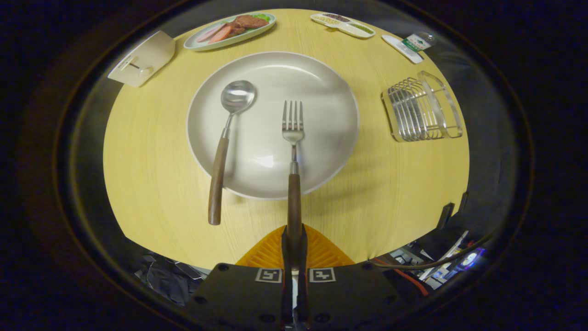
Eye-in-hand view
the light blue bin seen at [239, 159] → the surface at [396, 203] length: No light blue bin visible.
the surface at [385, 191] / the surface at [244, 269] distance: 22.2 cm.
